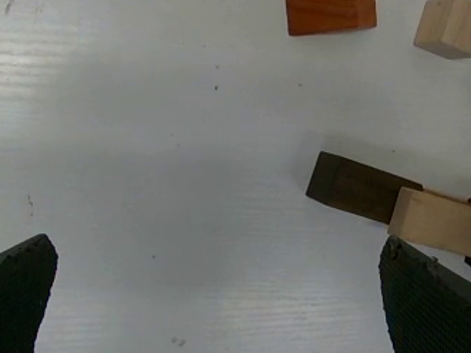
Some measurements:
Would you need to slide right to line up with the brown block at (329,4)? yes
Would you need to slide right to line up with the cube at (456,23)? yes
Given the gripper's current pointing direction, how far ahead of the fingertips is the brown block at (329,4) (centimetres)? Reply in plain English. Depth-wise, along the approach, the brown block at (329,4) lies in front of the fingers by 19.4 centimetres.
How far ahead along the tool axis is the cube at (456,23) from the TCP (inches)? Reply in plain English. The gripper's remaining advance to be level with the cube at (456,23) is 7.8 inches.
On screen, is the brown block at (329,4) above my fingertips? Yes.
